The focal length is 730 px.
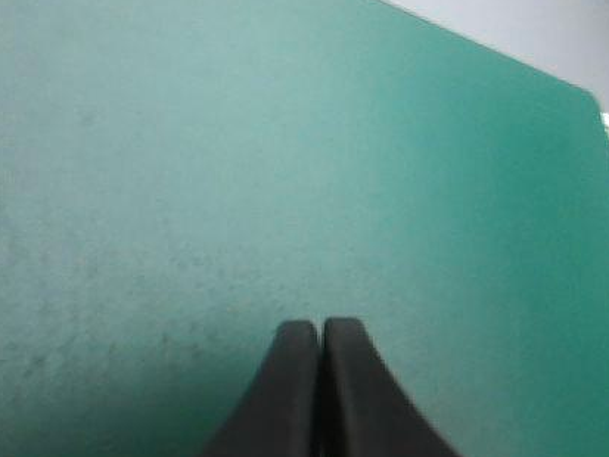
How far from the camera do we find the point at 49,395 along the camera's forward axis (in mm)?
369

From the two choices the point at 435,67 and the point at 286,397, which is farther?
the point at 435,67

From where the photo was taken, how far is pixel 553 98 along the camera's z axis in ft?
3.03

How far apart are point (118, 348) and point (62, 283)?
1.82 inches

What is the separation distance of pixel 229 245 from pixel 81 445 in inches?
6.07

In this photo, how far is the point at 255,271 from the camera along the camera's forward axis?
0.48 m

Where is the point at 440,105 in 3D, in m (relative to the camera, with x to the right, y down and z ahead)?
(0.136, -0.124, 0.722)

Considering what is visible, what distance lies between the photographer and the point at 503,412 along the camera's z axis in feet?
2.06

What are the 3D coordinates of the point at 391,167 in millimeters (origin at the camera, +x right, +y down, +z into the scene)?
(76, -53, 630)

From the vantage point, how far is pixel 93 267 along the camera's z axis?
405 millimetres

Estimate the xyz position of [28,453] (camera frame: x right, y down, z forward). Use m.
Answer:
(-0.129, 0.105, 0.354)

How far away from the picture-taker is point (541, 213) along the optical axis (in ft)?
2.62

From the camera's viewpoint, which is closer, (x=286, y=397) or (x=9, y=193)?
(x=286, y=397)

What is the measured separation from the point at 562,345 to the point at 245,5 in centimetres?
45.1

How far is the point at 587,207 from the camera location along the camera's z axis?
0.88 m

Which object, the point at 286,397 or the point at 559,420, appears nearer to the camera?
the point at 286,397

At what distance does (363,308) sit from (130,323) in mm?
196

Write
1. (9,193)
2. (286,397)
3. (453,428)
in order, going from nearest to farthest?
1. (286,397)
2. (9,193)
3. (453,428)

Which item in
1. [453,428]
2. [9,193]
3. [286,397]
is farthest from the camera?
[453,428]

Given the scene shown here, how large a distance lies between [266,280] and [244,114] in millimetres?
124

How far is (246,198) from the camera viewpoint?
0.50 m

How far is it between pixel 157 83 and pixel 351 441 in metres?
0.42

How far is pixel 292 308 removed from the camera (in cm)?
49.8
